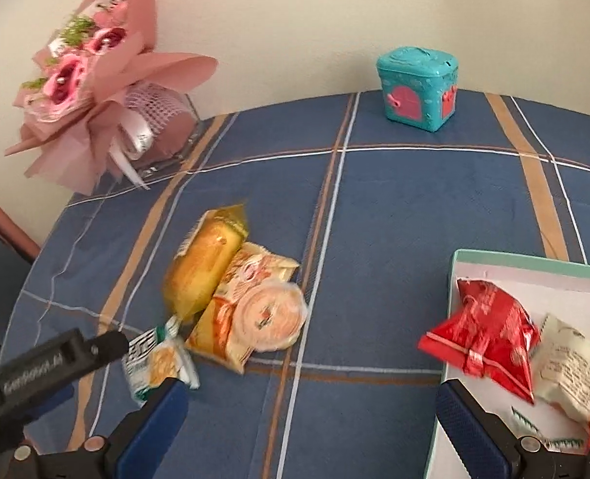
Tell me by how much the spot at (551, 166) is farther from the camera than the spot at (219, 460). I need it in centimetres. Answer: 6.6
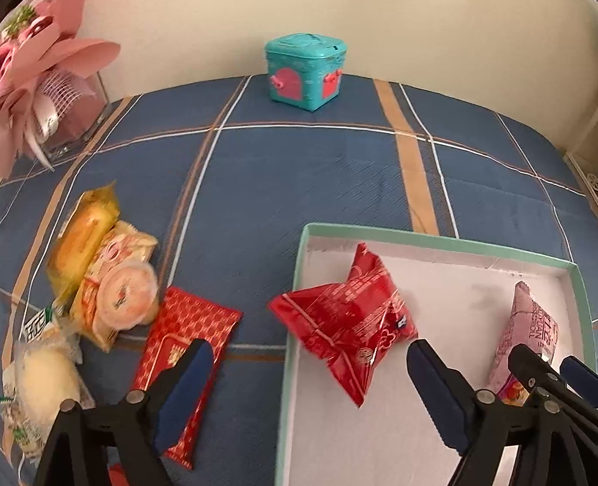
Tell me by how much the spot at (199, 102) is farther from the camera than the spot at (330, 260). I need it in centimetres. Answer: 12.6
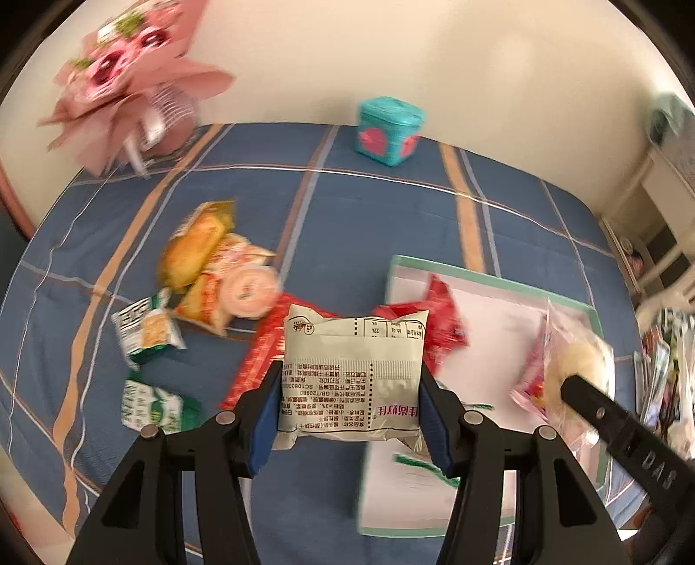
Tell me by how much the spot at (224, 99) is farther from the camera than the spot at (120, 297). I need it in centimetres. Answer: 13.5
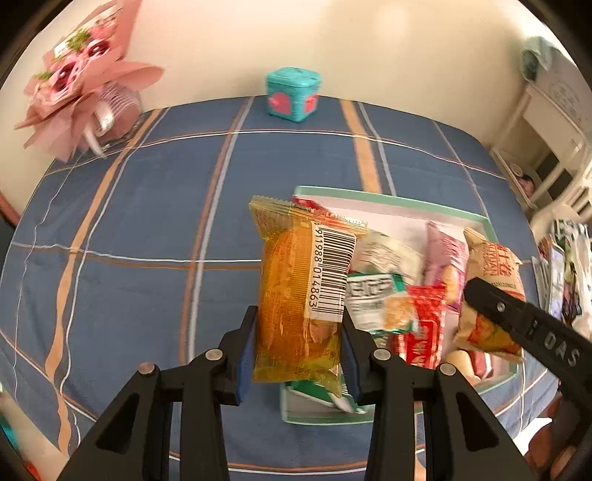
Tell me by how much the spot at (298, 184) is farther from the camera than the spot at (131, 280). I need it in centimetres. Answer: 6.8
